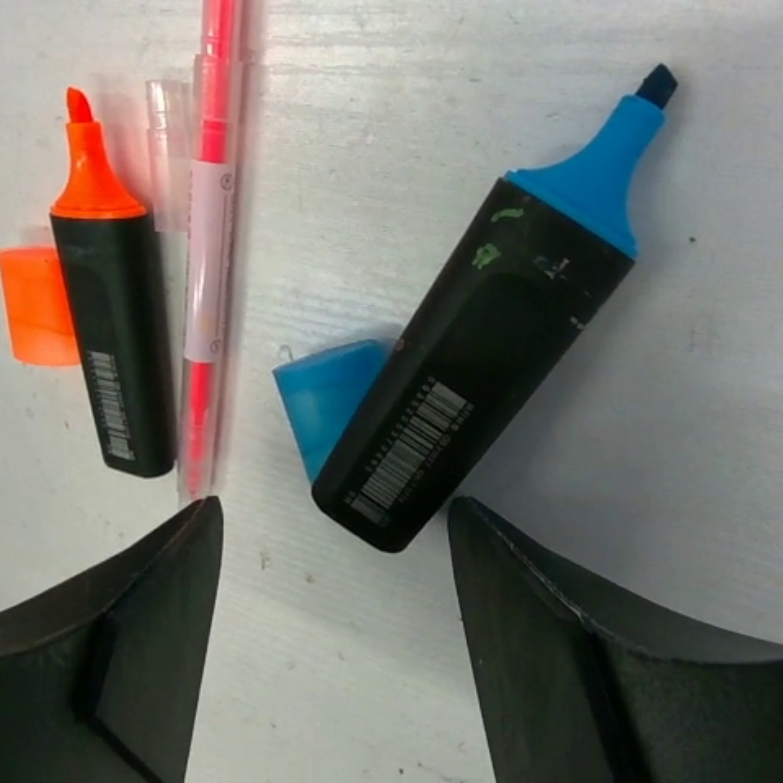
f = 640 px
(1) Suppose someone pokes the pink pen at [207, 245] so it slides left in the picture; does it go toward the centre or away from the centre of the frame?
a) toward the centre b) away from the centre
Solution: b) away from the centre
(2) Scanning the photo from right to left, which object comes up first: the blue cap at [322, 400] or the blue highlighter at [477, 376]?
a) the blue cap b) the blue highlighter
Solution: b) the blue highlighter
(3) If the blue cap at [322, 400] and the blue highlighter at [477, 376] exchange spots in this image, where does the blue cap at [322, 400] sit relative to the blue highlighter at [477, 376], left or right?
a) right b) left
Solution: a) right
